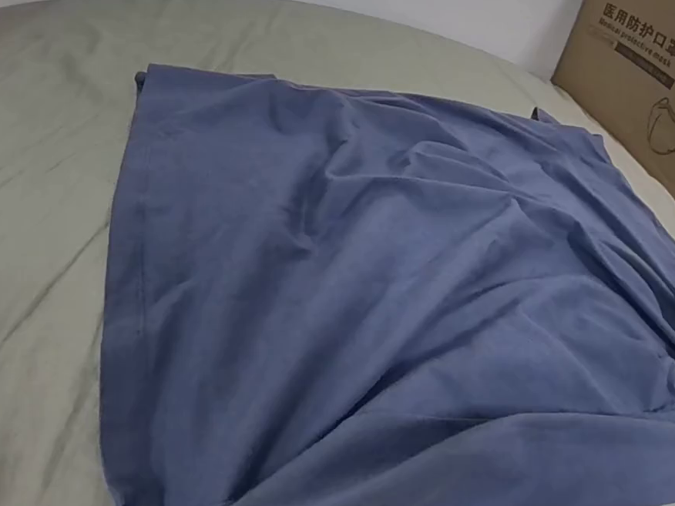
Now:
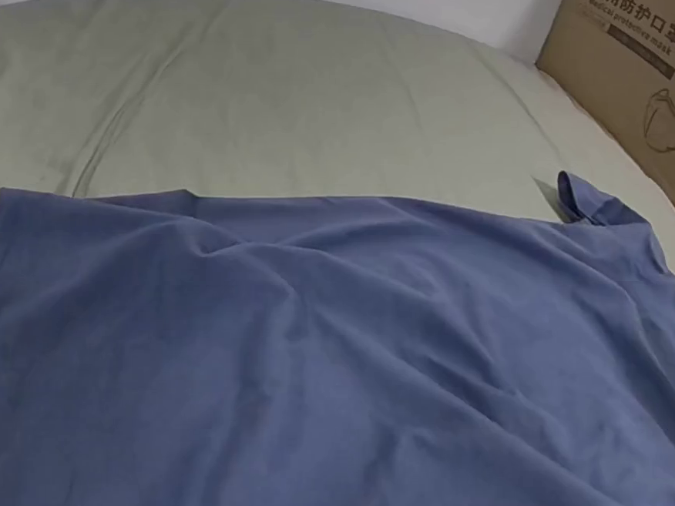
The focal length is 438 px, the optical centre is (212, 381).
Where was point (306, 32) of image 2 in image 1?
[352, 36]
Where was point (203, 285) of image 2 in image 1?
[312, 169]
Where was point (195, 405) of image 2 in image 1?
[318, 234]
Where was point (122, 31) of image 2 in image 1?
[196, 21]
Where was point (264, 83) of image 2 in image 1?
[326, 66]
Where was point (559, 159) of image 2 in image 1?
hidden
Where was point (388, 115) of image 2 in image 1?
hidden
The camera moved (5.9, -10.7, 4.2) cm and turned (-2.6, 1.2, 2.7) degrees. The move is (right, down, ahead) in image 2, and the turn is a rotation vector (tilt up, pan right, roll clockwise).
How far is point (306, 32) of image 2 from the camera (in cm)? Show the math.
Match in image 1: (352, 36)
Lens distortion: too large to triangulate
Depth by eye ≈ 49.2 cm
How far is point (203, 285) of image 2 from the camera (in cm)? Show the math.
Match in image 1: (312, 169)
Lens distortion: too large to triangulate
Depth by eye ≈ 21.7 cm
